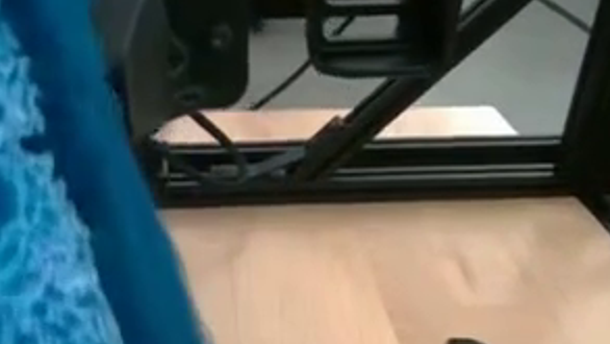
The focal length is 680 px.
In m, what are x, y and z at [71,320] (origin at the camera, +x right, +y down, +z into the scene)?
(-0.018, 0.011, 0.049)

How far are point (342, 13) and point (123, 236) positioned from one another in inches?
5.21

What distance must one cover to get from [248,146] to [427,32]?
40.1 centimetres

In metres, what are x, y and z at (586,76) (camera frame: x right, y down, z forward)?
(0.203, -0.068, 0.530)

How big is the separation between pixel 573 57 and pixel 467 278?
301.4 cm

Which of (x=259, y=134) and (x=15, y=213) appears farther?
(x=259, y=134)

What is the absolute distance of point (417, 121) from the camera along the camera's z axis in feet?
2.16

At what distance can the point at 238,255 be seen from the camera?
0.47 meters

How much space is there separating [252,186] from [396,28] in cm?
35.0

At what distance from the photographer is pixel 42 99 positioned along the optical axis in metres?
0.05

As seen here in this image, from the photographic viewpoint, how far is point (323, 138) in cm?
52.0

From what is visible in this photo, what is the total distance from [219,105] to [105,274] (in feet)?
0.34

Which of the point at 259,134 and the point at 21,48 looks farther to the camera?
the point at 259,134

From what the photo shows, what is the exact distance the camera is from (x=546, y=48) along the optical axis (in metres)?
3.32

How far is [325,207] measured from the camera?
529mm

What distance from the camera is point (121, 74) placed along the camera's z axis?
0.10 metres

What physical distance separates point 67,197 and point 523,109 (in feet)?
9.09

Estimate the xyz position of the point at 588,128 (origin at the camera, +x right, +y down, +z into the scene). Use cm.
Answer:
(21.0, -3.1, 53.8)

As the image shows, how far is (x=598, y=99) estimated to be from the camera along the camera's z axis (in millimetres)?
528

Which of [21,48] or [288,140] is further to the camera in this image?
[288,140]

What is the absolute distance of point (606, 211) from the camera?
0.54m
